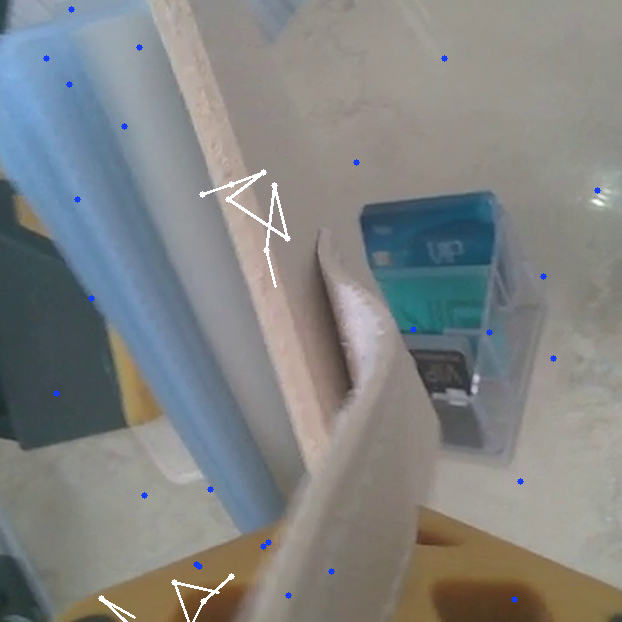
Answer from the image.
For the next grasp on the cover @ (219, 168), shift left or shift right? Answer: left
